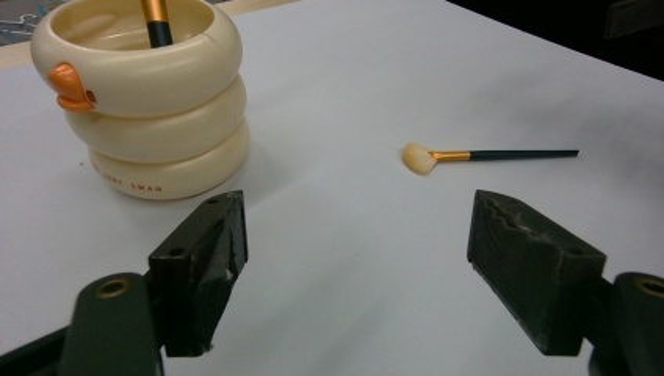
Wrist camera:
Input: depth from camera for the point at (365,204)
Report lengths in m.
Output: 0.240 meters
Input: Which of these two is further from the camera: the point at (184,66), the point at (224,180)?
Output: The point at (224,180)
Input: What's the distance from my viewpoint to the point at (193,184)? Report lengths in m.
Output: 0.210 meters
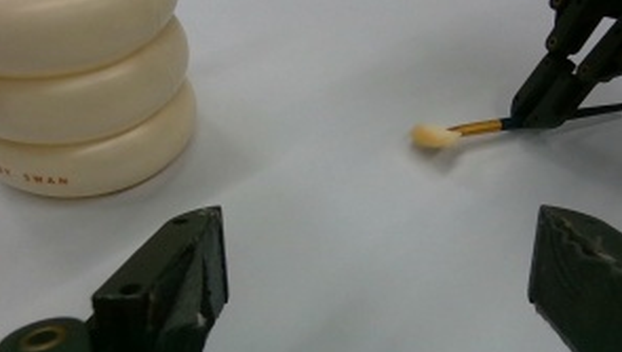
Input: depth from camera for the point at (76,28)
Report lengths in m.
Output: 0.164 meters
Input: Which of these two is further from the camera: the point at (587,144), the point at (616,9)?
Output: The point at (587,144)
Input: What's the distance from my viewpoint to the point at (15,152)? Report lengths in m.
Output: 0.197 meters
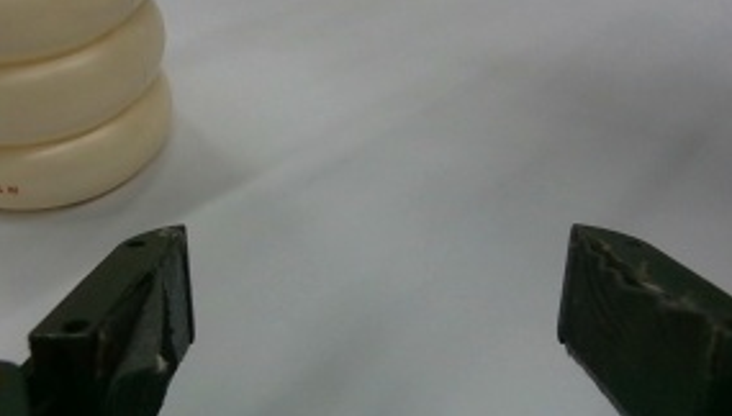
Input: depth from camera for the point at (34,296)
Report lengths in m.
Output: 0.182 meters
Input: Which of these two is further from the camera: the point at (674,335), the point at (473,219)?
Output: The point at (473,219)
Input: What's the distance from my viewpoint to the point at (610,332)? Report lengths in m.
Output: 0.088 meters
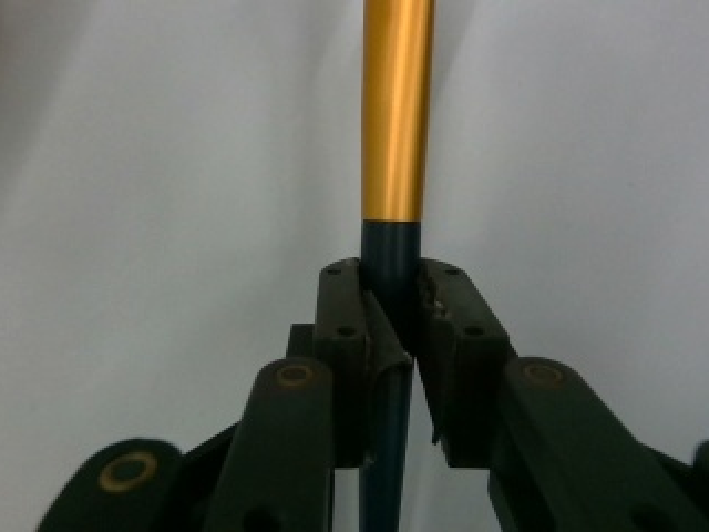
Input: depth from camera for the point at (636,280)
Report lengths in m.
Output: 0.129 meters
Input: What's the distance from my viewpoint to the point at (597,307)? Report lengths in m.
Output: 0.128 meters
